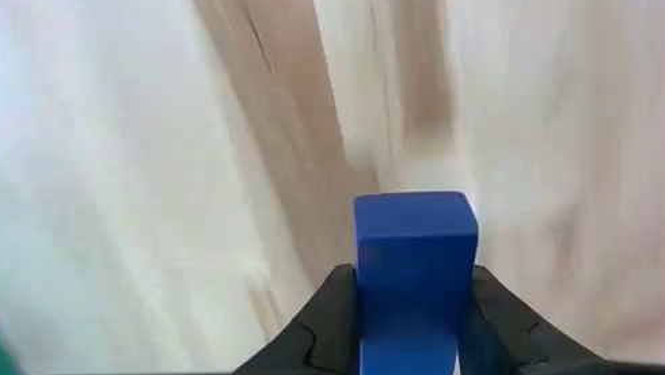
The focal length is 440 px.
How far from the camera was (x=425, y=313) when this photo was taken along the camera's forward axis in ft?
0.29

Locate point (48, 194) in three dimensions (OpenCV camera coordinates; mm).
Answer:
(-115, 3, 185)

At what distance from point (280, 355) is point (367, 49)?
0.12m

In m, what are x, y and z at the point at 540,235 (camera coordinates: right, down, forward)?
(0.086, 0.020, 0.174)

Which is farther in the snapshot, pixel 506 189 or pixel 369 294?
pixel 506 189

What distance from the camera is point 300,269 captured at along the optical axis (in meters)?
0.19

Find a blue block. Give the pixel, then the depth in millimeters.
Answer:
[413,298], 83 millimeters

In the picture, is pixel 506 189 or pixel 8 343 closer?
pixel 506 189

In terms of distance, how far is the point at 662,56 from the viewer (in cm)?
14.9

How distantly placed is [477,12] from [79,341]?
22.1 cm

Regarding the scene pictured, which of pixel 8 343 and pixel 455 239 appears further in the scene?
pixel 8 343

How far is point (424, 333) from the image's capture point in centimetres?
8.7

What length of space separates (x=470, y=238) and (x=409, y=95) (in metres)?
0.09

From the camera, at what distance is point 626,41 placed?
0.15 metres

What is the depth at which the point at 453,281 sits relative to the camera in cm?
8.1

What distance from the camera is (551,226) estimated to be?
0.17m

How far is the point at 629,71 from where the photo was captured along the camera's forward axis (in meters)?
0.15

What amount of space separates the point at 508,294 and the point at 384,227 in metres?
0.03
